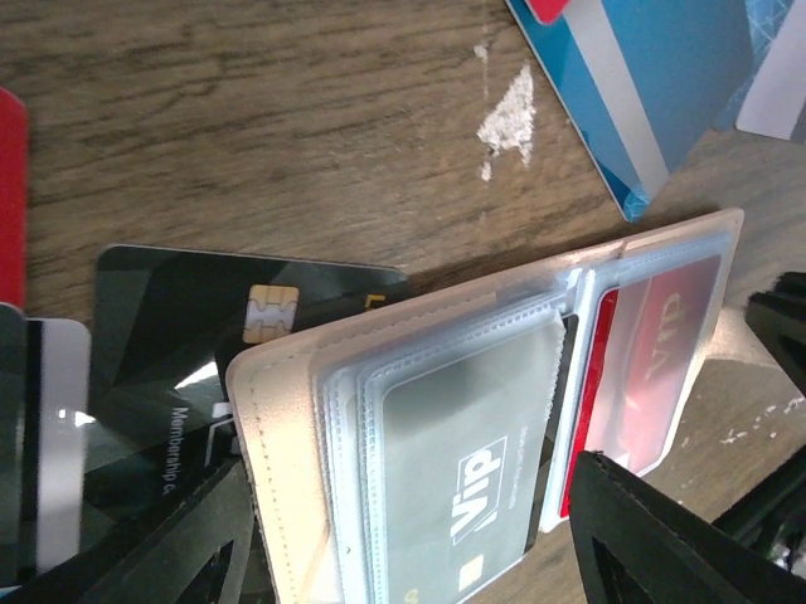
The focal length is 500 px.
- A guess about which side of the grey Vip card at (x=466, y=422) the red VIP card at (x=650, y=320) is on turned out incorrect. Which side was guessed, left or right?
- left
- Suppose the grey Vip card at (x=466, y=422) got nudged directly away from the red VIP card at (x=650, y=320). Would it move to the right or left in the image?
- left
